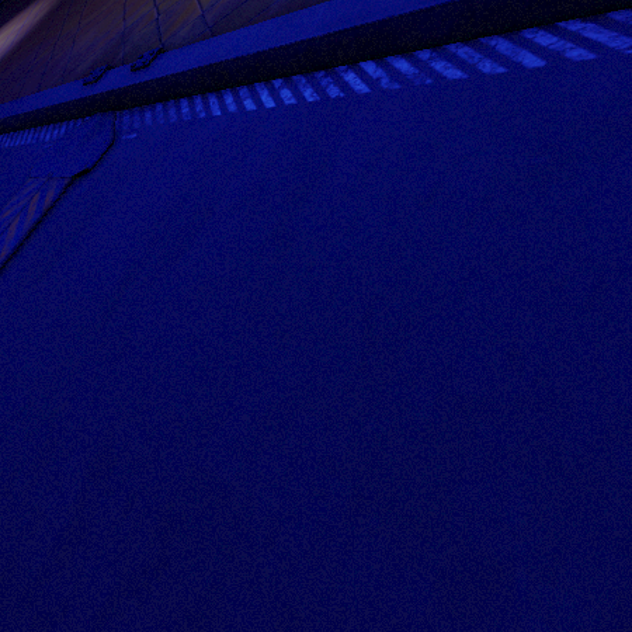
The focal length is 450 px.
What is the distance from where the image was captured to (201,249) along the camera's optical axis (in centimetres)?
203

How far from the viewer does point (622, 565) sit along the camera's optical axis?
36.7 inches

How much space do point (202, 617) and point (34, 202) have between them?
321 centimetres

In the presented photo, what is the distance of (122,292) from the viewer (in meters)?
2.13

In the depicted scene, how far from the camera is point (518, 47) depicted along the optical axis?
70.4 inches

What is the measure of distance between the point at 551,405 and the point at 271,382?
784 millimetres

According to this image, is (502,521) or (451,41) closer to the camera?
(502,521)

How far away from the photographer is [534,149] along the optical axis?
1.50 meters

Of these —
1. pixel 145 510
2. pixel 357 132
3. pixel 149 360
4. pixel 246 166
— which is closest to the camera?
pixel 145 510

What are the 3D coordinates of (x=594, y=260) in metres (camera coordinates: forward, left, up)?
(1.24, -0.73, 0.15)

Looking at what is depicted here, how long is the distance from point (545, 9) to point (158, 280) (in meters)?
1.98

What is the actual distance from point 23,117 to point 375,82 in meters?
4.40

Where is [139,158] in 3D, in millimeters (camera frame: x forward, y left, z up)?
(2865, 1193, 1069)

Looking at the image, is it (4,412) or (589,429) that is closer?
(589,429)

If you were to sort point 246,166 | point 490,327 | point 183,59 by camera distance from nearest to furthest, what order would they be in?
point 490,327
point 246,166
point 183,59

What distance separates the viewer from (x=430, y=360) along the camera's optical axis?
1.29 meters

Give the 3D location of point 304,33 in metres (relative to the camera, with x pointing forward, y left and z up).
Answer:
(2.40, 0.07, 1.60)

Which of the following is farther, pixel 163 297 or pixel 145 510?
pixel 163 297

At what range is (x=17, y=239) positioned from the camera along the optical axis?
3.00 metres

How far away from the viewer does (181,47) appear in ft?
11.0

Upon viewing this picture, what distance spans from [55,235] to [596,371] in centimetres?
300

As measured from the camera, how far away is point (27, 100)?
4.72m

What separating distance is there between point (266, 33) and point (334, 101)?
93cm
